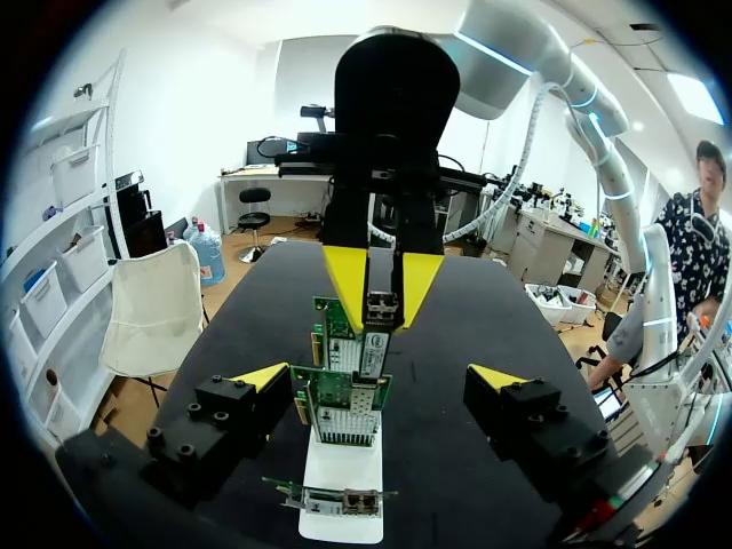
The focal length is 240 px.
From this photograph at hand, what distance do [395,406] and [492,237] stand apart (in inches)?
98.58

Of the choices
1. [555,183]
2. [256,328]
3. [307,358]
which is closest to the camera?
[307,358]

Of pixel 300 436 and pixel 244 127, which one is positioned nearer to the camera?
pixel 300 436

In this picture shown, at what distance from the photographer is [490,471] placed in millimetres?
190

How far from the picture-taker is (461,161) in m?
2.609

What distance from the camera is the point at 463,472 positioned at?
193 millimetres

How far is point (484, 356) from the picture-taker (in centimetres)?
35.5

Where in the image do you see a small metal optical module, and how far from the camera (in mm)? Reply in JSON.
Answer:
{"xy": [381, 305], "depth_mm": 124}

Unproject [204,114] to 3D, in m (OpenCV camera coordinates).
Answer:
(-1.760, -1.679, 1.521)

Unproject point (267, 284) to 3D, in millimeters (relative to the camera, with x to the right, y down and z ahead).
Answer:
(-227, 9, 461)

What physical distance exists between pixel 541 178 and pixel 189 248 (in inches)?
143.18

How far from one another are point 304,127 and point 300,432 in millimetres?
3153

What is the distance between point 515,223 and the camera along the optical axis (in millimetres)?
2091

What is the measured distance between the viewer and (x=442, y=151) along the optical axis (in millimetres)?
2563

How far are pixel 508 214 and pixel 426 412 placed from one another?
94.68 inches

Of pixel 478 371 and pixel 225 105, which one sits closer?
pixel 478 371

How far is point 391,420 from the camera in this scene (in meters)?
0.255

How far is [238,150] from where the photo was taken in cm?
233.7
